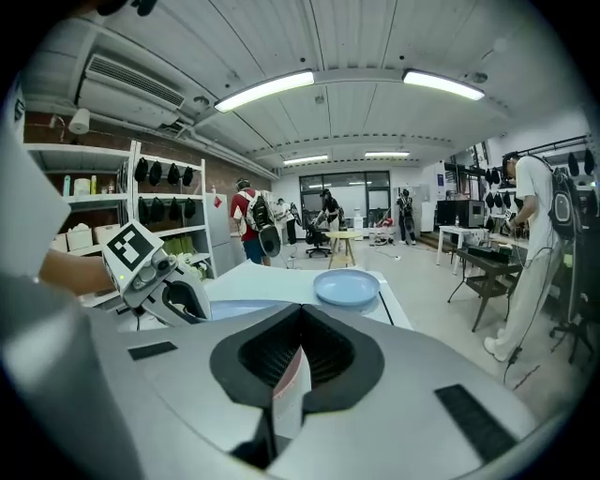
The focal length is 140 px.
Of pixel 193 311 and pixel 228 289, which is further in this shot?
pixel 228 289

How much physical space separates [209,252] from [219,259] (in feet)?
0.95

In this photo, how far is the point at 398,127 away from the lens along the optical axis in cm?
234.9

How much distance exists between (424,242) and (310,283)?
198.42 inches

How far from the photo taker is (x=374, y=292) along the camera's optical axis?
1.407 ft

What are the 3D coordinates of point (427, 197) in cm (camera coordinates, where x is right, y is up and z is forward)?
(453.5, 134.7, 404.0)

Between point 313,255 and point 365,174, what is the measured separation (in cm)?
355.9

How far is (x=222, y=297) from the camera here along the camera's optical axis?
0.49 m

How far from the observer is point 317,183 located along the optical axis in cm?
516.4

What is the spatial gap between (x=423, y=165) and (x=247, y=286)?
659.0 cm

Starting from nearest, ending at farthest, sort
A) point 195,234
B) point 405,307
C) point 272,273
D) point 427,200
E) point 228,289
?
point 228,289 → point 272,273 → point 405,307 → point 195,234 → point 427,200

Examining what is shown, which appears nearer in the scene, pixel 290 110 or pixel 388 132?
pixel 290 110

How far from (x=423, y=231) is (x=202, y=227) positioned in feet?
20.29

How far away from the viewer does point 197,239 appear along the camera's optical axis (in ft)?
6.53

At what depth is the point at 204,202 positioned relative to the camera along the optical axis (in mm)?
1863

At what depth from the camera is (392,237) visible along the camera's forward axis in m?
4.17

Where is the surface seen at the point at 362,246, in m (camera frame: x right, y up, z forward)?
(1.889, -0.348, 4.164)

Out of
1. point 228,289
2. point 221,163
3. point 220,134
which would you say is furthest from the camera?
point 221,163

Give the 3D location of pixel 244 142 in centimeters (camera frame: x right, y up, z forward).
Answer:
(-143.7, 233.5, 311.3)

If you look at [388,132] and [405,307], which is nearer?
[405,307]

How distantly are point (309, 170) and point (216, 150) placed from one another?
3.49 meters

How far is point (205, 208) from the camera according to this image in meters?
1.89

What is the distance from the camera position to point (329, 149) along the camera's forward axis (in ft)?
12.73
